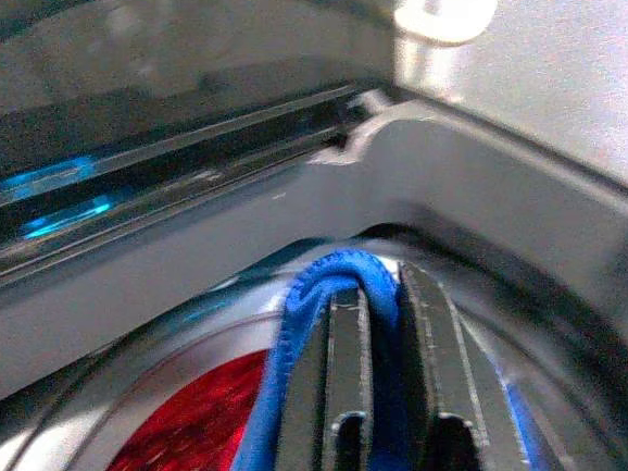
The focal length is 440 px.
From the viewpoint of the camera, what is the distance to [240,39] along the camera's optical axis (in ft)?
0.839

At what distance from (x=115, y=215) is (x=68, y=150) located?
0.129ft

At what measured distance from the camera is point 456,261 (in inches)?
13.74

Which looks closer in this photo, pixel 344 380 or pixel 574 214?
pixel 344 380

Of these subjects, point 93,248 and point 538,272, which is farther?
point 538,272

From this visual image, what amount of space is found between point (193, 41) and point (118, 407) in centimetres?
25.2

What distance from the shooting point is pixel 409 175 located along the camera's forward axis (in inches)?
13.11

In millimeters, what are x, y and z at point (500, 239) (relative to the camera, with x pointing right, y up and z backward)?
(134, -3, -315)

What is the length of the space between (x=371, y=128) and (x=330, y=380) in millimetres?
246

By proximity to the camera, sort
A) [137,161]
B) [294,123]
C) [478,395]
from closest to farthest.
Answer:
1. [478,395]
2. [137,161]
3. [294,123]

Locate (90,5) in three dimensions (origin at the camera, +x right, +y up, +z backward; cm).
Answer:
(-10.2, 10.5, -20.1)

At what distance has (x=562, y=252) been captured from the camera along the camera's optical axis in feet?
0.926

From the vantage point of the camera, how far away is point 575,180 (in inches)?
10.41

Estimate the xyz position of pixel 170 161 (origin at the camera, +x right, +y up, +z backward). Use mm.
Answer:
(-77, 40, -238)

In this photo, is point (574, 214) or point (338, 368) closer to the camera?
point (338, 368)

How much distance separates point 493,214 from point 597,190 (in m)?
0.068

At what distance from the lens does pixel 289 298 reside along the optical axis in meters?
0.103

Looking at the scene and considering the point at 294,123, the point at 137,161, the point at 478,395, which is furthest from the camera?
the point at 294,123

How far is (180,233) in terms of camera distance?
254mm

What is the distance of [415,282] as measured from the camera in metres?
0.090

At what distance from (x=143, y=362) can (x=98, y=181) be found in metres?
0.159

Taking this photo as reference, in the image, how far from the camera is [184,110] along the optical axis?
24.8 cm

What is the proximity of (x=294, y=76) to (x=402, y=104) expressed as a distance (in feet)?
0.270
